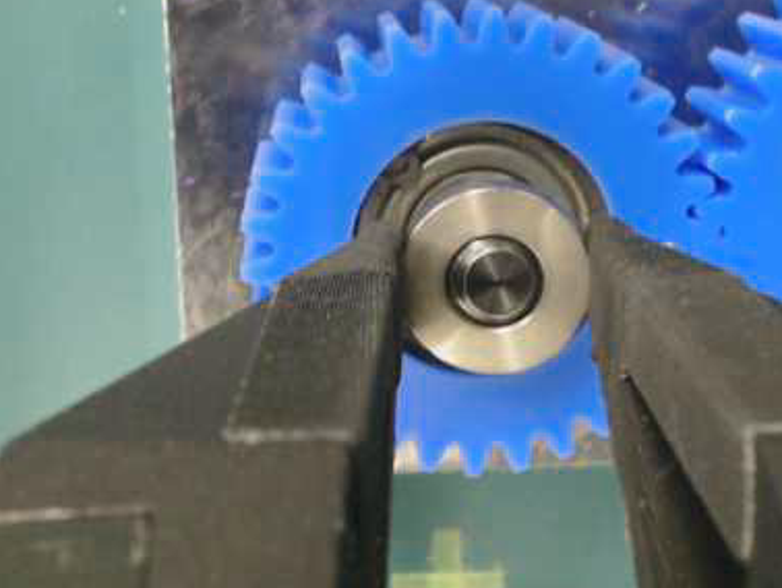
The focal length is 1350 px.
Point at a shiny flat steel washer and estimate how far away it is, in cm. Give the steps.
Pixel: (489, 278)
Edges: (497, 185), (497, 373)
Size in pixels = 373 - 185 = 188 px
Real size ≈ 2.3 cm
Depth = focal length * real size / size in pixels = 1350 * 2.3 / 188 = 16.5 cm
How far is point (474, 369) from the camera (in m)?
0.161
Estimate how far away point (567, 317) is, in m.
0.162
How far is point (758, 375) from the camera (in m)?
0.103
